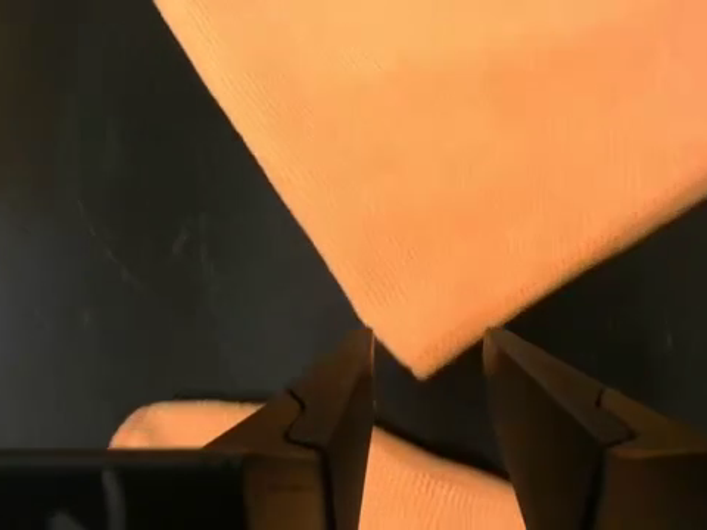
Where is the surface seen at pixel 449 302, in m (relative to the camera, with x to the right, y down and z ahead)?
(0.031, 0.012, 0.150)

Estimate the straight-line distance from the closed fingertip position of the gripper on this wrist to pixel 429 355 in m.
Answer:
0.041

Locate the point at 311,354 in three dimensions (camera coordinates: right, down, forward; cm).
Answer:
(-1.4, 3.1, 16.6)

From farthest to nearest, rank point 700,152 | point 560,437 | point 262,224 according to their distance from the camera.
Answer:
point 262,224
point 700,152
point 560,437

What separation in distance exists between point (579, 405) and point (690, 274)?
102 millimetres

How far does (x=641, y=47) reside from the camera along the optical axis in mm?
142

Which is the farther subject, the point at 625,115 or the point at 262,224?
the point at 262,224

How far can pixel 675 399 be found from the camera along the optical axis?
13.7cm

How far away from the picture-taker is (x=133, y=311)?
18.3 centimetres

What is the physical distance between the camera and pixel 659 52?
14.1 centimetres

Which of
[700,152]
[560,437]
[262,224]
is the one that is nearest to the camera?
[560,437]

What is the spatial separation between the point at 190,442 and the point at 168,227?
7.7 centimetres

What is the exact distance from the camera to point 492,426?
0.490ft

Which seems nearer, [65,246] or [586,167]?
[586,167]

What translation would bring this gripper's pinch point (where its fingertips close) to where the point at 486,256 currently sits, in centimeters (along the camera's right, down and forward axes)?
(2.4, -2.3, 4.1)

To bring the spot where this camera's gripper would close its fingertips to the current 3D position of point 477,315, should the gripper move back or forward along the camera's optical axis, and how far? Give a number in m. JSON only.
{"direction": "forward", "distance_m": 0.039}

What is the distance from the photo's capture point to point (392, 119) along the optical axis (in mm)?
161

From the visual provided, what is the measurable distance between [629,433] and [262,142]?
145mm

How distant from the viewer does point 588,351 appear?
0.144m

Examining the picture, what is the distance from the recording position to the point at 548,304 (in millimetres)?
148

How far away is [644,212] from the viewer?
139 millimetres

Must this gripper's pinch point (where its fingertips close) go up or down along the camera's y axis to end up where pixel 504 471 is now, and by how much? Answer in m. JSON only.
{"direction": "down", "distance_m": 0.046}

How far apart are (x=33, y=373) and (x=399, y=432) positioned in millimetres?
144

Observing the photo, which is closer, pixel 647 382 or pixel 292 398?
pixel 292 398

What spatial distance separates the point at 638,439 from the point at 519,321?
95mm

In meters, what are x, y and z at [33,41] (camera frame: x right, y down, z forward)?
(-0.128, -0.090, 0.201)
